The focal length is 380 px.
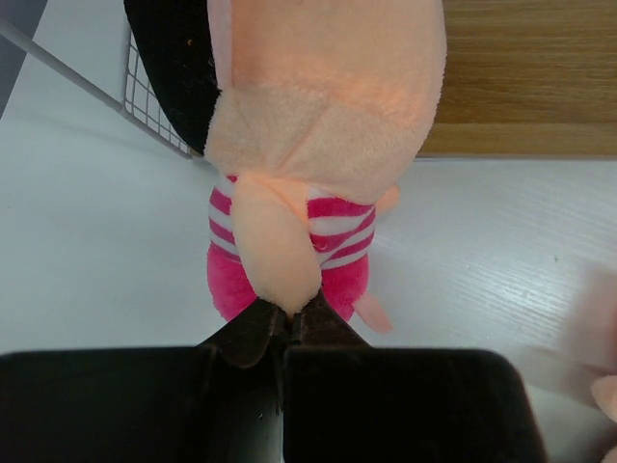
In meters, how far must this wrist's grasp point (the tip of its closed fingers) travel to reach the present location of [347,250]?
0.025

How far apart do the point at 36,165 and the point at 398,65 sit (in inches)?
10.94

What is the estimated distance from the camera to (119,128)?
262 mm

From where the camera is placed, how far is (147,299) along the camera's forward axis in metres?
0.250

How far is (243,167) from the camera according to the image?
0.111 metres

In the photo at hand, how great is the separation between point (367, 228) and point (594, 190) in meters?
0.172

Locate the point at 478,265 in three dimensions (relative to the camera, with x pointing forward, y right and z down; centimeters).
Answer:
(22.6, 10.1, 1.7)

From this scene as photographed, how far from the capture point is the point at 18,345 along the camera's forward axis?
0.259 metres

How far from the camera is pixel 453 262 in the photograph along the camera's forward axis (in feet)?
0.747

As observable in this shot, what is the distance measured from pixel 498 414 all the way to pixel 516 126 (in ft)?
0.753

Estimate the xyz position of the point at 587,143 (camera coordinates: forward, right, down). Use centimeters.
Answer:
(21.3, 15.8, -5.3)

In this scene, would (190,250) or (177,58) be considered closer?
(177,58)

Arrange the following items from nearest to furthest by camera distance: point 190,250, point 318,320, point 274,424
point 274,424 → point 318,320 → point 190,250

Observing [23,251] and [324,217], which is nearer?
[324,217]

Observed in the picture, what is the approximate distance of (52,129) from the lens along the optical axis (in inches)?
10.57

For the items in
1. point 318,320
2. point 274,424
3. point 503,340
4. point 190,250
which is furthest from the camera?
point 190,250

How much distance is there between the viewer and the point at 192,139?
117 millimetres

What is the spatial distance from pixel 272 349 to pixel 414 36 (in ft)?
0.278

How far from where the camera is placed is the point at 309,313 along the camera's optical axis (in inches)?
3.83

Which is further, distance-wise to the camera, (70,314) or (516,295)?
(70,314)

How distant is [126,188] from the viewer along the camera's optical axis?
0.258 m

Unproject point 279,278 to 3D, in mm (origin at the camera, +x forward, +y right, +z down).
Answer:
(108, -9, 12)

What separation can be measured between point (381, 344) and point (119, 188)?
0.667 ft

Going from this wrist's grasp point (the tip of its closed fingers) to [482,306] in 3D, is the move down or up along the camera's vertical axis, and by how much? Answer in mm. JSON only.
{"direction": "down", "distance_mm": 25}

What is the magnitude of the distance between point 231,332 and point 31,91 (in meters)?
0.294

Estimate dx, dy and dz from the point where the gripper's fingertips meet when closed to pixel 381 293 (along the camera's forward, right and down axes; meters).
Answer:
(0.082, 0.049, 0.019)

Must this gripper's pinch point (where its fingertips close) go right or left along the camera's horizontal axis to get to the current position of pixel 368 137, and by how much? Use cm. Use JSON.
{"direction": "right", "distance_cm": 2.2}
